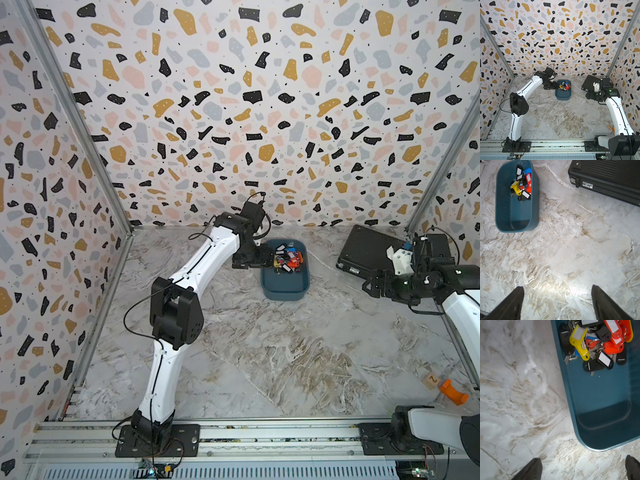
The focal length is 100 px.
Q1. distance camera the keys seen at (x=597, y=339)
Tell me briefly.
A1. About 18.9 cm.

Q2. Compared to the point at (x=632, y=436), how much farther from the lens is the point at (x=628, y=399)? Tell me briefly.
A2. Close to 4.7 cm.

Q3. From this vantage point, how far off is the point at (x=639, y=467)? Tell me briefly.
A3. About 6.3 cm.

Q4. How far apart, point to point, are the point at (x=632, y=436) and the keys seen at (x=597, y=339)? Tell me briefly.
A4. Close to 18.6 cm.

Q5. what depth is the point at (x=519, y=406) at
Tell me briefly.
A5. Its depth is about 21.6 cm.

Q6. If you measured straight from the point at (x=628, y=399) to the point at (x=520, y=398) with a ruler, what would you get? Tell me briefly.
A6. Approximately 23.3 cm.

Q7. What's the z-distance of the point at (x=589, y=463) from the camera? Tell me briefly.
A7. 23.7 cm or so.

Q8. distance camera the point at (x=610, y=466)
Tell me briefly.
A8. Approximately 23.9 cm.

